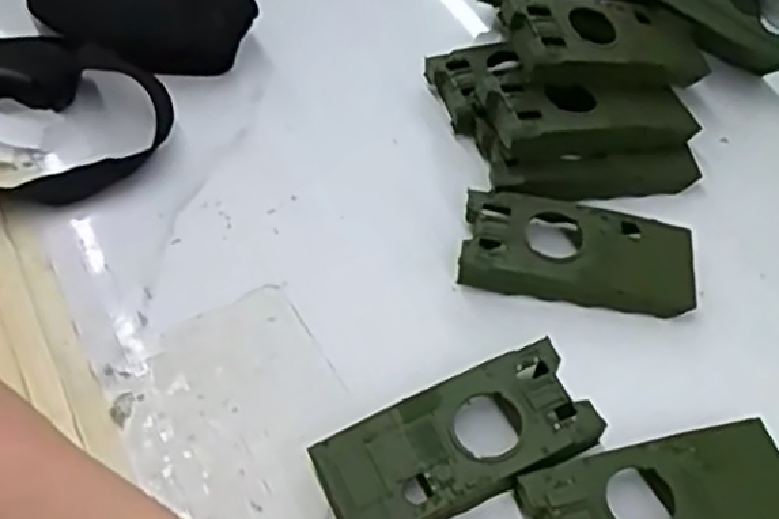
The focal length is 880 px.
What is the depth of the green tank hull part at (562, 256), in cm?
39.6
